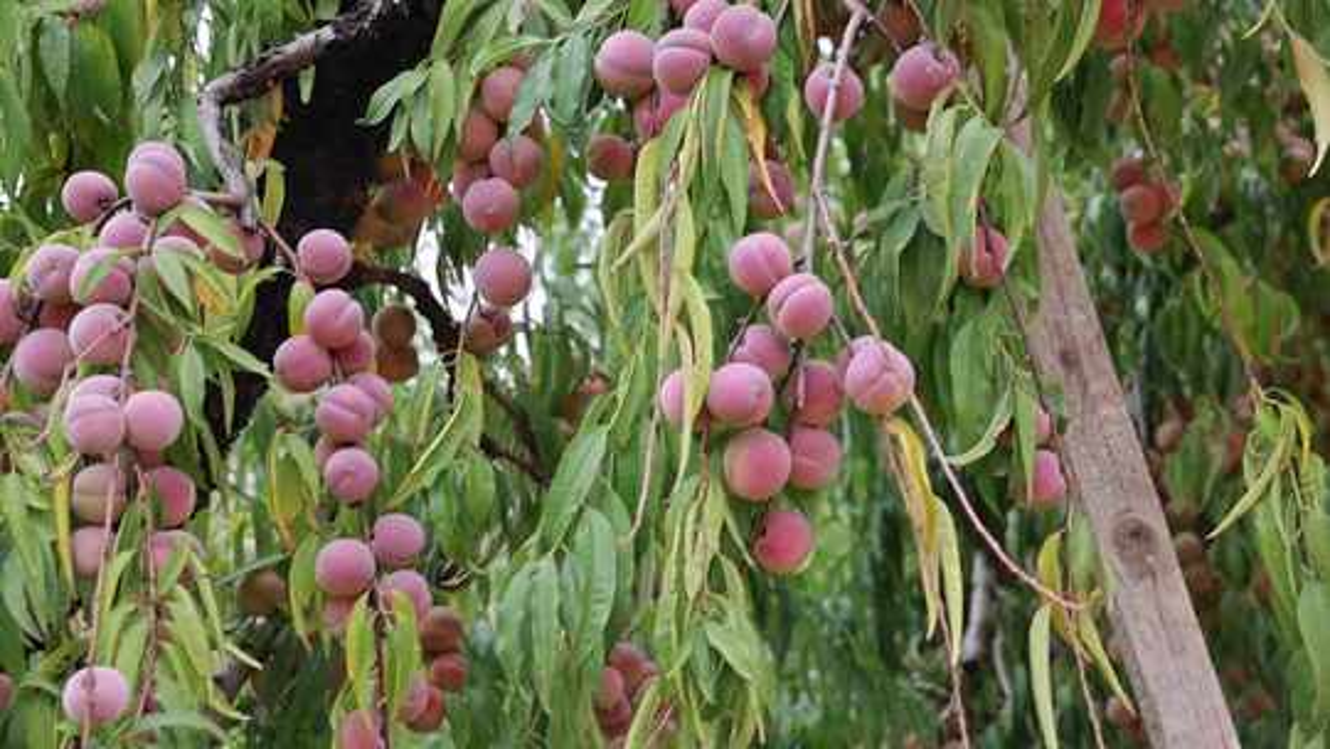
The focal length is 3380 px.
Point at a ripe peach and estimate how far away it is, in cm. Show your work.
Location: (875, 375)
Endpoints: (850, 343), (900, 405)
Size in pixels = √((900 - 850)² + (405 - 343)²) = 80 px
Physical size ≈ 5.8 cm
Distance = focal length × physical size / size in pixels = 3380 × 5.8 / 80 = 245.1 cm
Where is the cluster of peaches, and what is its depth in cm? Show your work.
Location: (799, 395)
Endpoints: (779, 572), (784, 242)
Size in pixels = √((784 - 779)² + (572 - 242)²) = 330 px
Physical size ≈ 24.6 cm
Distance = focal length × physical size / size in pixels = 3380 × 24.6 / 330 = 252.0 cm
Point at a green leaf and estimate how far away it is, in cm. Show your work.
Location: (572, 484)
Endpoints: (545, 543), (599, 427)
Size in pixels = √((599 - 545)² + (543 - 427)²) = 128 px
Physical size ≈ 10.0 cm
Distance = focal length × physical size / size in pixels = 3380 × 10.0 / 128 = 264.1 cm
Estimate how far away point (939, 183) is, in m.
2.666
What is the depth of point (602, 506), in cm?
265.0
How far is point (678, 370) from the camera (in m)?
2.518
